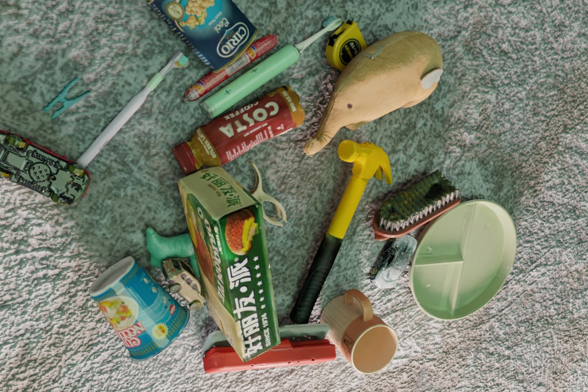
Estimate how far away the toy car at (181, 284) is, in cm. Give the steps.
Edge pixels: (167, 258), (197, 309)
Real size ≈ 8.0 cm
Size in the image = √((197 − 167)² + (309 − 258)²) = 59 px
Focal length ≈ 500 px
Distance = focal length × real size / size in the image = 500 × 8.0 / 59 = 67.8 cm
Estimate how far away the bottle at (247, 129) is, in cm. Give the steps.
Edge pixels: (178, 162), (300, 100)
Real size ≈ 17.8 cm
Size in the image = √((300 − 178)² + (162 − 100)²) = 137 px
Distance = focal length × real size / size in the image = 500 × 17.8 / 137 = 65.0 cm
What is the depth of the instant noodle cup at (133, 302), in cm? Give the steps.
Edge pixels: (101, 273), (170, 343)
Real size ≈ 12.9 cm
Size in the image = √((170 − 101)² + (343 − 273)²) = 98 px
Distance = focal length × real size / size in the image = 500 × 12.9 / 98 = 65.8 cm
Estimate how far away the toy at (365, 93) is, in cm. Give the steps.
Edge pixels: (304, 145), (439, 79)
Real size ≈ 20.4 cm
Size in the image = √((439 − 304)² + (145 − 79)²) = 150 px
Distance = focal length × real size / size in the image = 500 × 20.4 / 150 = 68.0 cm
